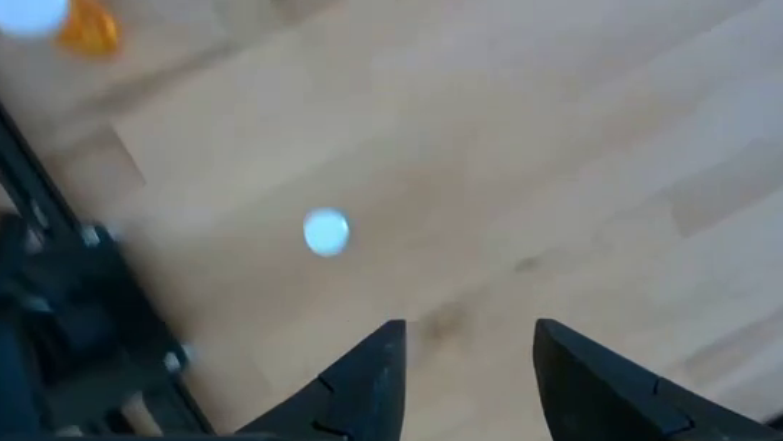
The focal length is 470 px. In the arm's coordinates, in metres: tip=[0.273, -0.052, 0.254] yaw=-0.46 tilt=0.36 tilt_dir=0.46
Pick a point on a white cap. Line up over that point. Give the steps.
White cap: pixel (326, 231)
Spot straight below the gripper: (360, 266)
Offset right in the image: about -0.028 m
Offset up in the image: about 0.026 m
Image right, in the arm's axes = (cos(yaw), sin(yaw)) = (cos(-0.46), sin(-0.46)) = (0.896, -0.444)
Image up, in the arm's axes = (-sin(yaw), cos(yaw)) = (0.444, 0.896)
Move = offset right * image right + offset up * image up = -0.028 * (0.896, -0.444) + 0.026 * (0.444, 0.896) = (-0.014, 0.036) m
Goal = tip + move = (0.273, -0.052) + (-0.014, 0.036) = (0.259, -0.016) m
Distance to move = sqrt((-0.014)^2 + 0.036^2) = 0.039 m
Lined up before the move (within 0.02 m)? 0.039 >= 0.02, so no
